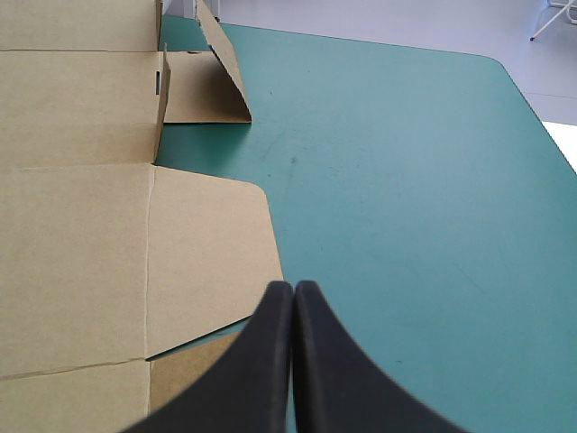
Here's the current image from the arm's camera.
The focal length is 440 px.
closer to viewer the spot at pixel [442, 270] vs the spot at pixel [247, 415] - The spot at pixel [247, 415]
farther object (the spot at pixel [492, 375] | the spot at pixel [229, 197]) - The spot at pixel [229, 197]
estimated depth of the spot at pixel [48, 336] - 28.0 centimetres
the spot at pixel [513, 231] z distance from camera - 41.3 centimetres
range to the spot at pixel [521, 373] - 30.2 centimetres
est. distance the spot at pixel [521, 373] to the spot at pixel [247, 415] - 30.3 centimetres
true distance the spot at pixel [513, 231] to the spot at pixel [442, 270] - 9.9 centimetres
